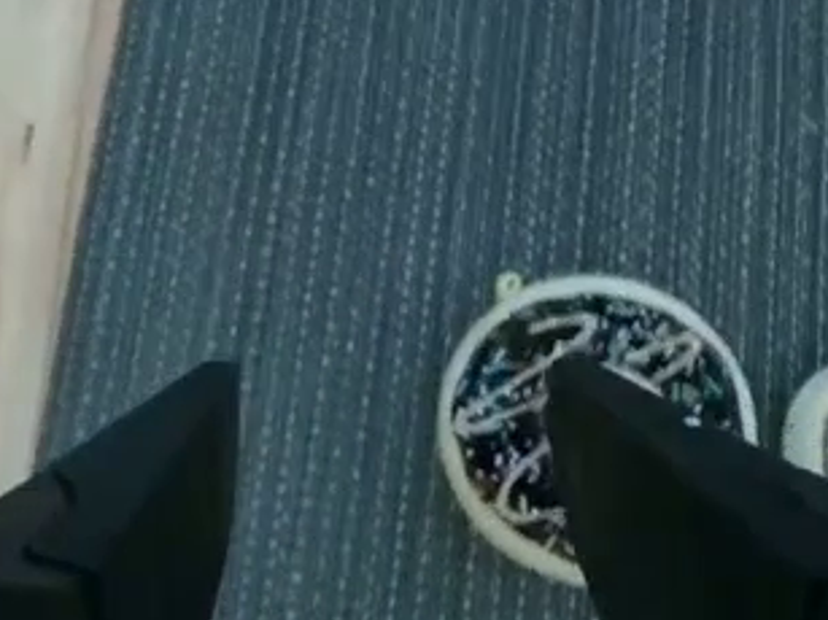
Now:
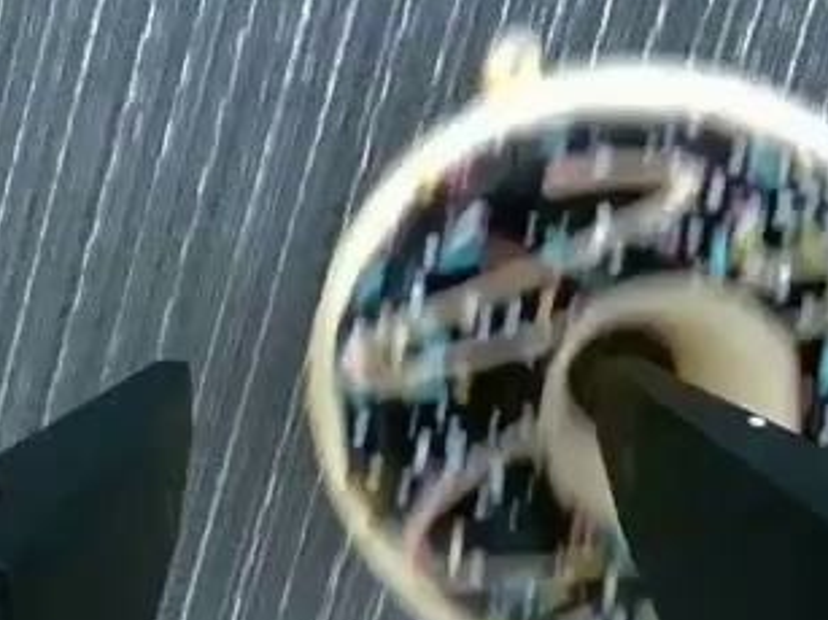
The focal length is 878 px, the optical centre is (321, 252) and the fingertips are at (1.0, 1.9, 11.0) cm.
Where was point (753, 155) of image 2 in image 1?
[618, 308]
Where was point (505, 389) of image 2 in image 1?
[530, 424]
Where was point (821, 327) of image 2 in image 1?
[665, 377]
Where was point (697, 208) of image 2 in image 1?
[598, 335]
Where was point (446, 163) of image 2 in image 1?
[486, 331]
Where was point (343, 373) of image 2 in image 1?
[457, 436]
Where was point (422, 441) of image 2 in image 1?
[497, 454]
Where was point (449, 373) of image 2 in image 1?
[503, 420]
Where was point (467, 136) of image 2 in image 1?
[493, 318]
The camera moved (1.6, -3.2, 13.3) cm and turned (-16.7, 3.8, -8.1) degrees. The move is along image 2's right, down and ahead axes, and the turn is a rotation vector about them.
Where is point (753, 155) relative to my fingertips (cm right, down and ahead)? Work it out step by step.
Same point in image 1: (618, 308)
Lens distortion: small
With the camera's turn undone = (618, 308) rotated by (16.7, -3.8, 8.1) degrees = (566, 89)
Disparity in x = 566 - 753 = -187 px
Pixels from centre = 566 - 321 = 245 px
Depth = (focal length × move right - pixels from centre × move ahead) / disparity = (878 × 1.6 - 245 × 13.3) / (-187) = (1404.8 - 3258.5) / (-187) = -1853.7 / (-187) = 9.9 cm
Right of the camera = (x - centre x) × depth / focal length = (753 - 321) × 9.9 / 878 = 4.9 cm
Down from the camera = (y - centre y) × depth / focal length = (155 - 252) × 9.9 / 878 = -1.1 cm
From the fingertips = (right, down, depth) - fingertips = (4.9, -1.1, 9.9) - (1.0, 1.9, 11.0) = (3.9, -3.0, -1.1) cm
Is that point where the fingertips would close? no
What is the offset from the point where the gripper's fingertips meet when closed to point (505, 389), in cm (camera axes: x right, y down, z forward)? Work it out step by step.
Same point in image 1: (530, 424)
Lens distortion: small
With the camera's turn undone = (530, 424) rotated by (16.7, -3.8, 8.1) degrees = (458, 189)
Disparity in y = 189 - 389 = -200 px
Pixels from centre = 189 - 252 = -63 px
Depth = (focal length × move down - pixels from centre × move ahead) / disparity = (878 × (-3.2) - (-63) × 13.3) / (-200) = (-2809.6 - (-837.9)) / (-200) = -1971.7 / (-200) = 9.9 cm
Right of the camera = (x - centre x) × depth / focal length = (505 - 321) × 9.9 / 878 = 2.1 cm
Down from the camera = (y - centre y) × depth / focal length = (389 - 252) × 9.9 / 878 = 1.5 cm
From the fingertips = (right, down, depth) - fingertips = (2.1, 1.5, 9.9) - (1.0, 1.9, 11.0) = (1.1, -0.4, -1.1) cm
Is that point where the fingertips would close? yes
